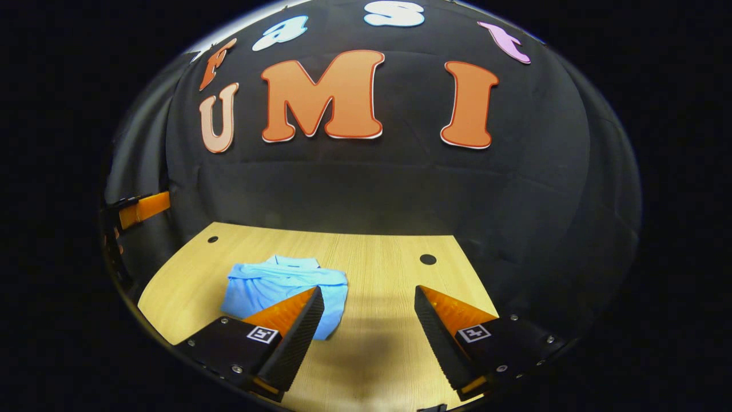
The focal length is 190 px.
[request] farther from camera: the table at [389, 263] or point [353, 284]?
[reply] table at [389, 263]
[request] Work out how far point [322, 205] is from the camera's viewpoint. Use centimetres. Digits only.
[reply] 58.2
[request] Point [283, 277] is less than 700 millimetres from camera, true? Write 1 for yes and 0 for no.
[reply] 1
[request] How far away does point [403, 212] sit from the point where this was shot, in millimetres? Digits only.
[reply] 568
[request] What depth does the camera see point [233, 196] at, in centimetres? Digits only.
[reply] 58.1
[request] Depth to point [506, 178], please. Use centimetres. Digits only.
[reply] 45.1
